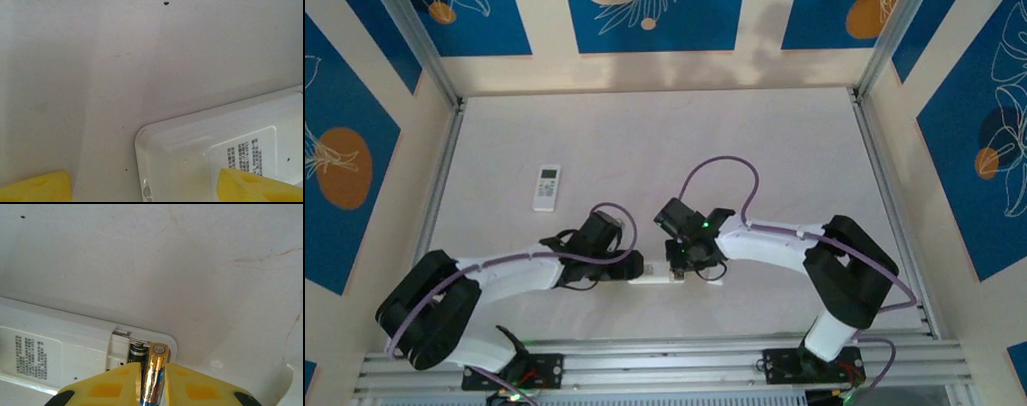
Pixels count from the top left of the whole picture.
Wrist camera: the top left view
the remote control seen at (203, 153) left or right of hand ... right
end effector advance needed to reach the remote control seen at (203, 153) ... 7 millimeters
